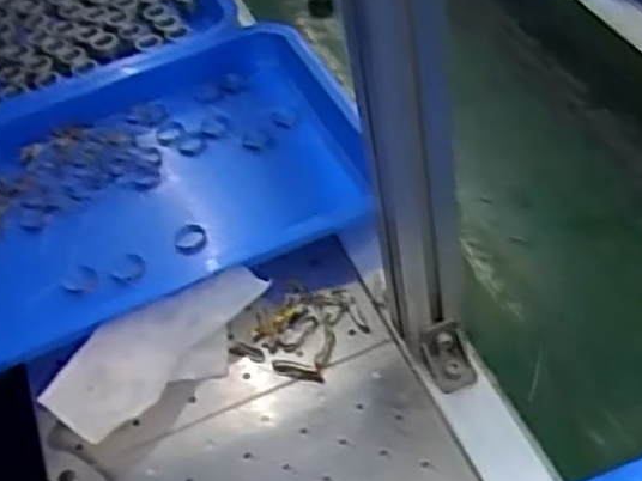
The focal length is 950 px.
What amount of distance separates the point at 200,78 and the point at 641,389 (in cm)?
50.0

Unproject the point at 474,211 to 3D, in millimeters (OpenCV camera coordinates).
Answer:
(118, -23, 726)

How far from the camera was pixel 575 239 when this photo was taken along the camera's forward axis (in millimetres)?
691

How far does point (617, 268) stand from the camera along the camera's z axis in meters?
0.66

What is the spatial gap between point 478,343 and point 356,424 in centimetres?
10.3

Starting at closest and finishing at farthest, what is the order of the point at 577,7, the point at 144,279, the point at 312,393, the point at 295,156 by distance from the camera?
the point at 312,393 → the point at 144,279 → the point at 295,156 → the point at 577,7

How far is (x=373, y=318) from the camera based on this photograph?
26.33 inches

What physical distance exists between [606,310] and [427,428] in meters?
0.15

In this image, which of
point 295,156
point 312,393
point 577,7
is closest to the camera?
point 312,393

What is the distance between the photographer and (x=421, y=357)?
24.80 inches

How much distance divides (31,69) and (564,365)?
59.6cm

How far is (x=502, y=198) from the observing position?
28.56 inches

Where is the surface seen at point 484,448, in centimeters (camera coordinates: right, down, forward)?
(10.1, 12.9, 58.7)

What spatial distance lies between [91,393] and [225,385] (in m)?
0.09

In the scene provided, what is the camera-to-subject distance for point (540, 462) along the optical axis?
579 millimetres

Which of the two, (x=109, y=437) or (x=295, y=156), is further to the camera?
(x=295, y=156)

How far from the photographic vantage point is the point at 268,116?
2.762 ft

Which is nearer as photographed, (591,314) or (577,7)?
(591,314)

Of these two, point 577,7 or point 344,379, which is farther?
point 577,7

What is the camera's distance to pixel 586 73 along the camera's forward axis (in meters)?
0.83

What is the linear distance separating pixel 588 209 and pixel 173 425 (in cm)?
33.9

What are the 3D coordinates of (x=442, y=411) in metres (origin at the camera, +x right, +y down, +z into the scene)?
(0.078, 0.109, 0.608)

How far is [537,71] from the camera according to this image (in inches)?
32.90
